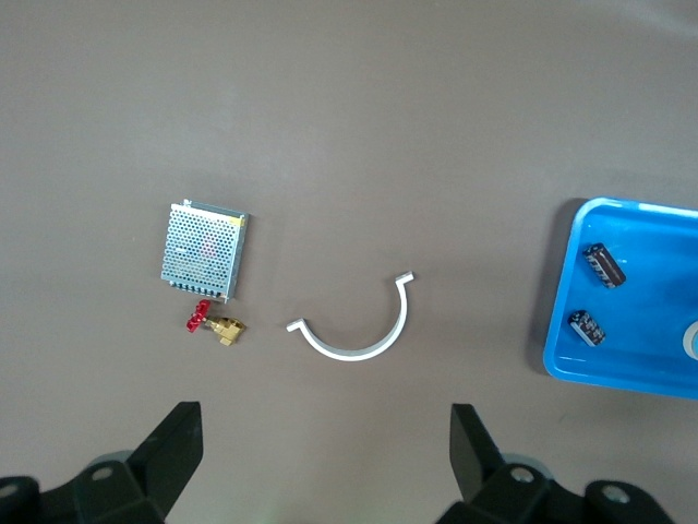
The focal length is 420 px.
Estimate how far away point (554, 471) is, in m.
0.660
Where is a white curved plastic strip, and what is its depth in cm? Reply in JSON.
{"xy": [350, 355], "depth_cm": 62.5}
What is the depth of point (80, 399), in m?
0.671
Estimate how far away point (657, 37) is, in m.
0.558
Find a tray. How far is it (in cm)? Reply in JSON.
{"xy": [646, 316], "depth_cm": 61.5}
